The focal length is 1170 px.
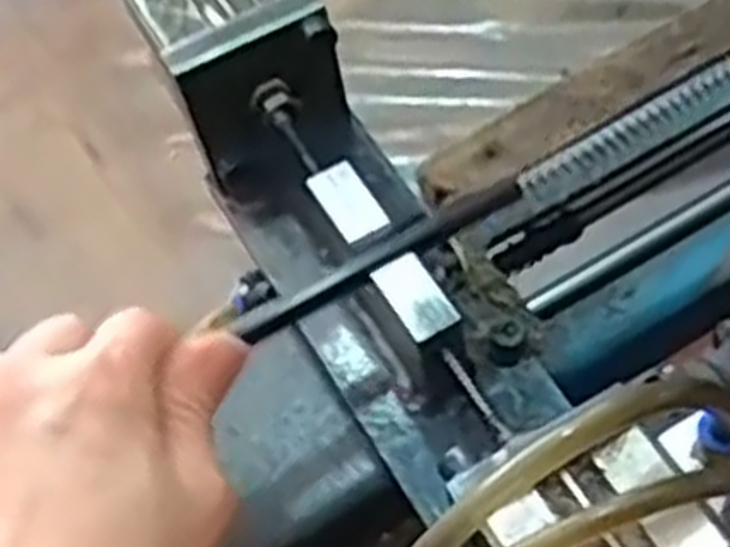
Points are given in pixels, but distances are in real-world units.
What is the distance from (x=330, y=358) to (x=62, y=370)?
110mm

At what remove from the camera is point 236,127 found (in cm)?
41.2

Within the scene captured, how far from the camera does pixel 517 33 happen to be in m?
0.59

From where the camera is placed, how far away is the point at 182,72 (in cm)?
39.6

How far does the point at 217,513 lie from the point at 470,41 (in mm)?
352

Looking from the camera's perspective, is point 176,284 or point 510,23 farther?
point 510,23

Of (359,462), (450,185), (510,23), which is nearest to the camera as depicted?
(359,462)

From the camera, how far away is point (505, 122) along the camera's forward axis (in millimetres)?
543

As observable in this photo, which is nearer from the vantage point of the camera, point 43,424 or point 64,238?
point 43,424

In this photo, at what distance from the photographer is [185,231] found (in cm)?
55.1

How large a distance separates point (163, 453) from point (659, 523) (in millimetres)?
127

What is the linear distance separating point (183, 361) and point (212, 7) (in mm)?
134

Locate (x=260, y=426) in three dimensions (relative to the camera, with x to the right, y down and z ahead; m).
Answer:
(-0.035, 0.052, 0.405)

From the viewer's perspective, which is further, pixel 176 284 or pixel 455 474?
pixel 176 284

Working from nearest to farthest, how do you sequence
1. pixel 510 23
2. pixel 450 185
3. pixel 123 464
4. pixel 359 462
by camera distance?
1. pixel 123 464
2. pixel 359 462
3. pixel 450 185
4. pixel 510 23

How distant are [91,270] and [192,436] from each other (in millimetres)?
244

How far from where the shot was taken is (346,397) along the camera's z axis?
0.39 m

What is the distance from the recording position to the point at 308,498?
1.278 ft

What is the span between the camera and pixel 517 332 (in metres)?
0.40

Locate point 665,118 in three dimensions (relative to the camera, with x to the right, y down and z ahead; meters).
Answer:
(0.115, -0.060, 0.448)

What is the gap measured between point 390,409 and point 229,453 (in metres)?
0.06

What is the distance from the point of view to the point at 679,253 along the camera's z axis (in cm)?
42.2

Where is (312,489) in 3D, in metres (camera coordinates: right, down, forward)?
(-0.018, 0.072, 0.390)
